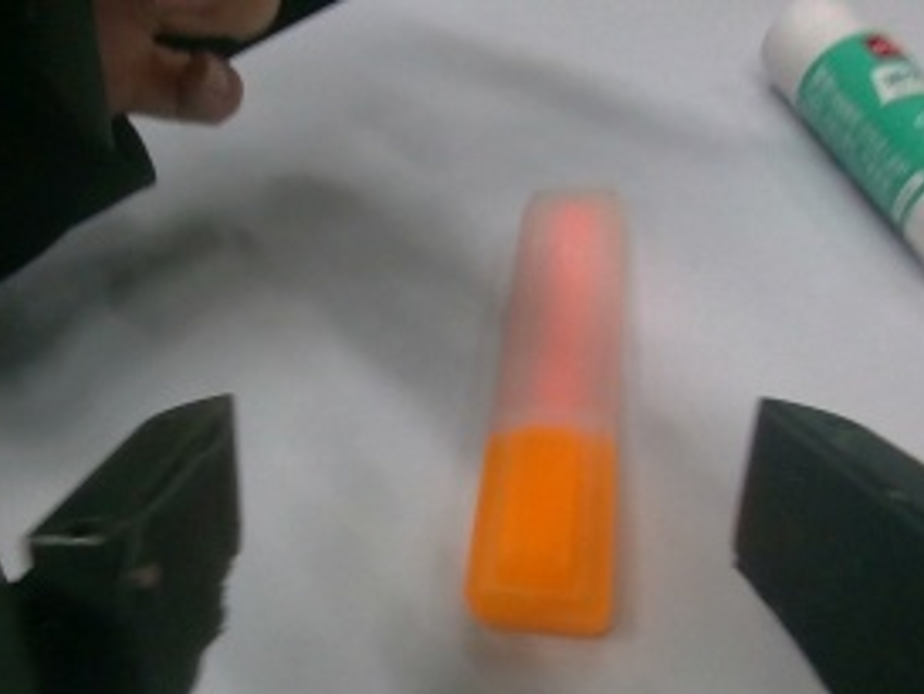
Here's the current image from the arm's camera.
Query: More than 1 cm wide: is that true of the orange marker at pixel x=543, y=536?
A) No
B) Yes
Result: B)
